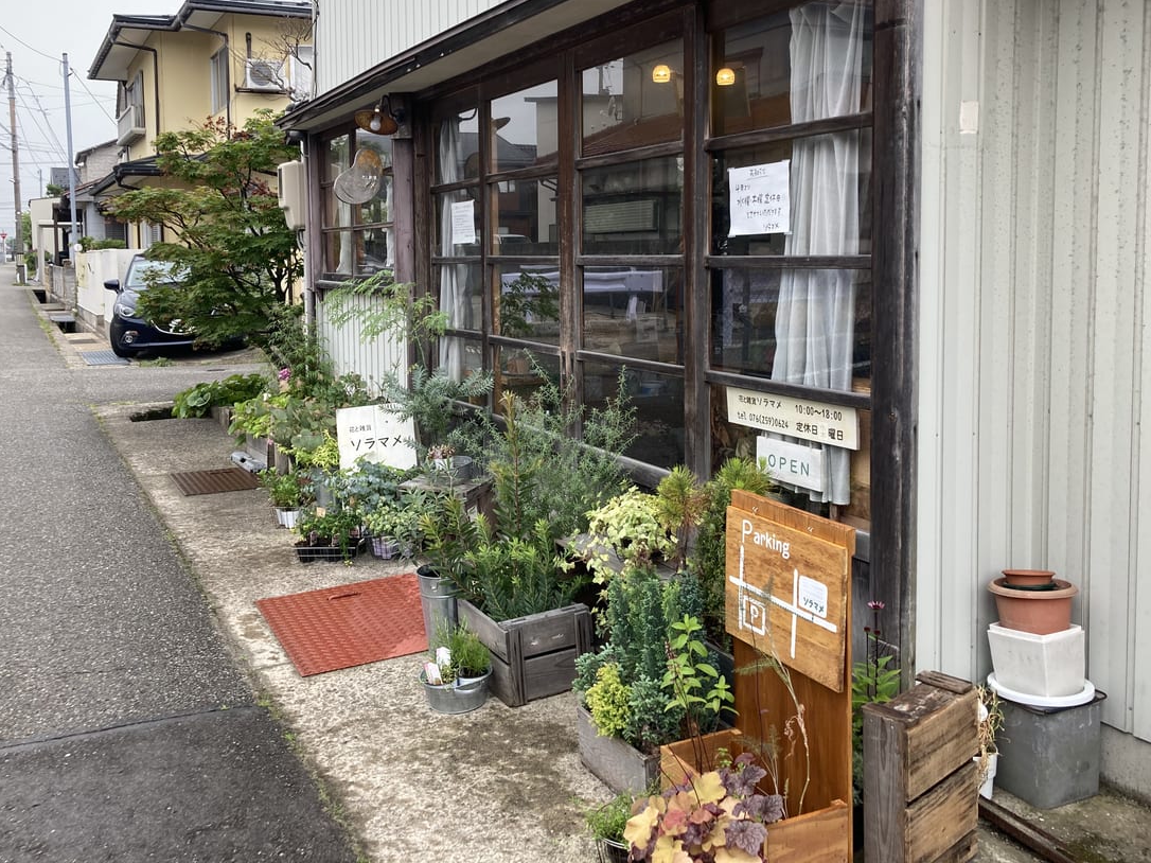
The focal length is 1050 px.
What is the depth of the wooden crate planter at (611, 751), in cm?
352.9
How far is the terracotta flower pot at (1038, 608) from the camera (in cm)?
335.2
